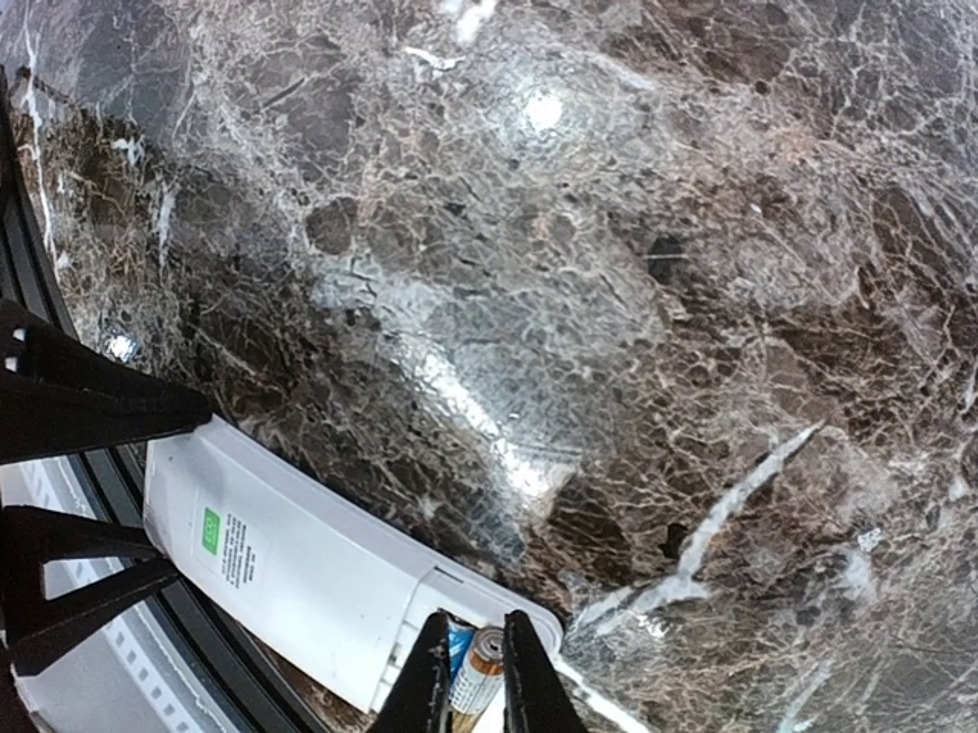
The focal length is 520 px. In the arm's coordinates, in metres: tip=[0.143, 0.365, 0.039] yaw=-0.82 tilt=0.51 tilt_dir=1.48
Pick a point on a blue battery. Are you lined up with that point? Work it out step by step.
Blue battery: at (466, 637)
Where the gripper would land: (518, 572)
Offset right in the picture ≈ -0.007 m
Offset up in the picture ≈ -0.011 m
Picture right, in the arm's axes = (cos(yaw), sin(yaw)) = (cos(-0.82), sin(-0.82)) = (0.682, -0.731)
Picture up, in the arm's axes = (-sin(yaw), cos(yaw)) = (0.731, 0.682)
Move = offset right · picture right + offset up · picture up = -0.007 · (0.682, -0.731) + (-0.011) · (0.731, 0.682) = (-0.013, -0.002) m
New position = tip + move = (0.143, 0.365) + (-0.013, -0.002) = (0.130, 0.363) m
Distance to move = √((-0.013)² + (-0.002)²) = 0.013 m
Lined up (within 0.02 m)? 0.013 < 0.02, so yes
